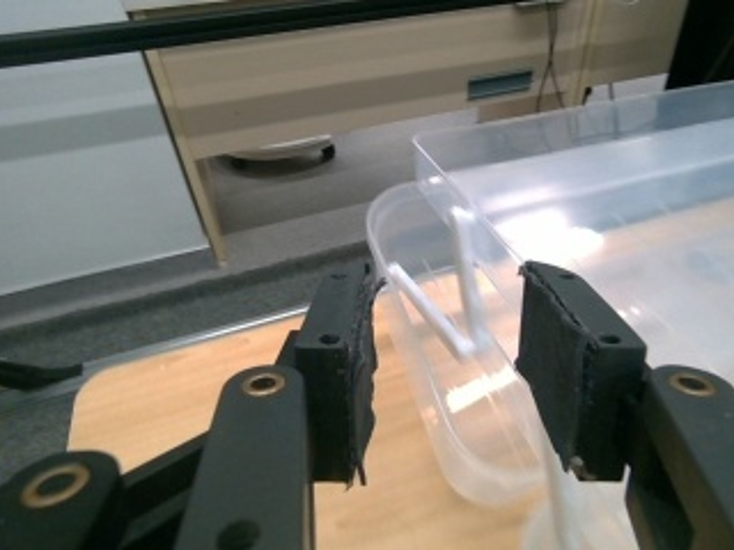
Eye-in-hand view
**Question:** For my depth test, please say which of pixel (219,296) and pixel (76,65) is the farther object.
**Answer:** pixel (219,296)

**Question:** How far is the wooden cabinet at pixel (370,81) from where the picture was taken? Report lengths in m.
**Answer:** 1.33

**Question:** Checking: how far is the wooden cabinet at pixel (370,81) from pixel (418,519)? Report lengths in m.
**Answer:** 1.22

**Question:** Depth estimate for pixel (143,120), please. Report lengths in m.
**Answer:** 1.19

